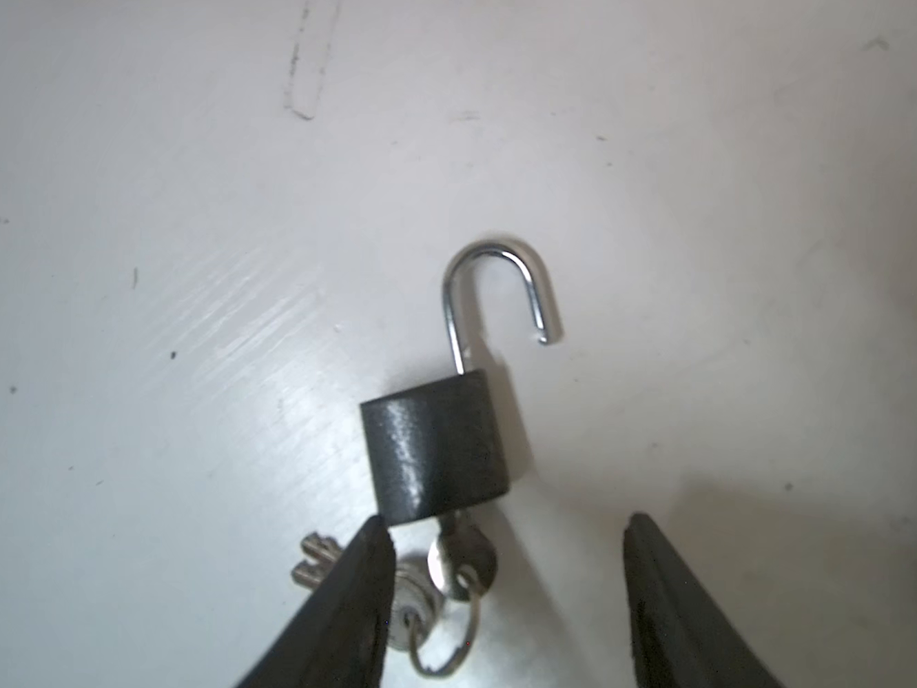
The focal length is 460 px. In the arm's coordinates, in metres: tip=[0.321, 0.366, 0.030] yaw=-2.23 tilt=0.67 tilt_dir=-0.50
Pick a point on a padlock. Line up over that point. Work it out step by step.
Padlock: at (436, 447)
Where the gripper would land: (515, 509)
Gap right in the picture ≈ -0.018 m
Gap up in the picture ≈ 0.015 m
Picture right, in the arm's axes = (cos(yaw), sin(yaw)) = (cos(-2.23), sin(-2.23)) = (-0.612, -0.790)
Picture up, in the arm's axes = (-sin(yaw), cos(yaw)) = (0.790, -0.612)
Move = gap right × picture right + gap up × picture up = -0.018 × (-0.612, -0.790) + 0.015 × (0.790, -0.612) = (0.023, 0.005) m
New position = tip + move = (0.321, 0.366) + (0.023, 0.005) = (0.344, 0.371) m
Distance to move = √(0.023² + 0.005²) = 0.024 m
Lined up already (within 0.02 m)? 0.024 ≥ 0.02, so no
